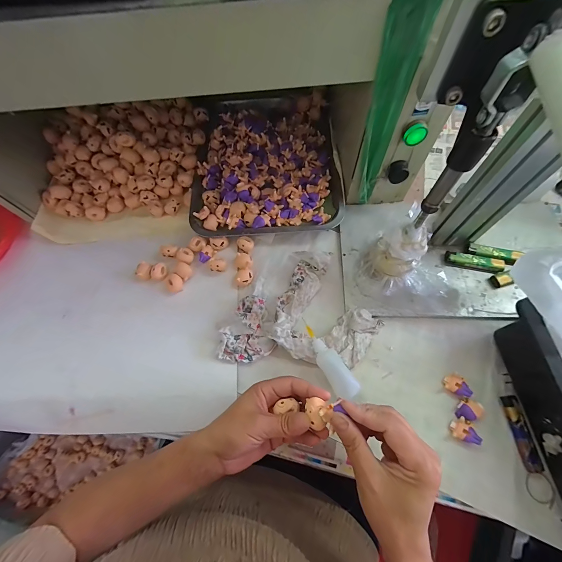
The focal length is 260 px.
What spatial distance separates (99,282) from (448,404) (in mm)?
566

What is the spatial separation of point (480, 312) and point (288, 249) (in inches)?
11.82

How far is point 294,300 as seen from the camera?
398 mm

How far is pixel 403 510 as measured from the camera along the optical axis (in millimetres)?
209

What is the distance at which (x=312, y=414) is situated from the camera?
263mm

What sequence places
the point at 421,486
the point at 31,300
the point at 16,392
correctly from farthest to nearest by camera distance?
the point at 31,300
the point at 16,392
the point at 421,486

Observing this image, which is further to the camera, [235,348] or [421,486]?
[235,348]

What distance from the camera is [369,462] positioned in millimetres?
226

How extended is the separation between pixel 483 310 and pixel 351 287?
0.19m

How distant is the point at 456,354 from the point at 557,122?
0.31 metres

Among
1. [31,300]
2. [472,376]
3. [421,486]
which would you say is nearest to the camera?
[421,486]

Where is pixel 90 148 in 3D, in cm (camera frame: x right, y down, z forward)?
(-33.3, -23.1, 45.4)

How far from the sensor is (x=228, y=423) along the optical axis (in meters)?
0.27

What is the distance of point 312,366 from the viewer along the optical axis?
0.37 m

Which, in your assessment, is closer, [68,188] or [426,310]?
[426,310]

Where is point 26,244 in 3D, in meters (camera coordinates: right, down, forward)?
(-0.460, -0.067, 0.470)

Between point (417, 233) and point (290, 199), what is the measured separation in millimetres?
210

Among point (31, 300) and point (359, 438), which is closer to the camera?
point (359, 438)

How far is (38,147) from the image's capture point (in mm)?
404

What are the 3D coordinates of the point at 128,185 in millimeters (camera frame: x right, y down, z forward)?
(-274, -171, 466)

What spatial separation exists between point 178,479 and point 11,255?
1.606 feet

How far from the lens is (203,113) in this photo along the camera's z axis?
1.688 feet

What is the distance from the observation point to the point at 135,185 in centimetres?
46.2
